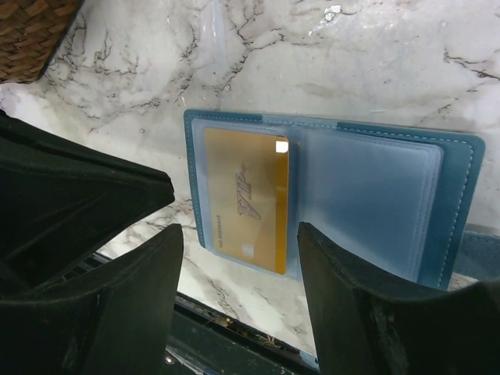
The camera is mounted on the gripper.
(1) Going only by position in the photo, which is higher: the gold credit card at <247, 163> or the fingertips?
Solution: the gold credit card at <247, 163>
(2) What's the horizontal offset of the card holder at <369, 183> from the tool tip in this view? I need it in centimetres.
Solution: right 6 cm
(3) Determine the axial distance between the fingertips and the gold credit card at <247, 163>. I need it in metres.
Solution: about 0.04 m
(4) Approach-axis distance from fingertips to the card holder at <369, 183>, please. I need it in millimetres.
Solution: about 9 mm
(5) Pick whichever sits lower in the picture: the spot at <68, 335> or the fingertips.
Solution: the spot at <68, 335>
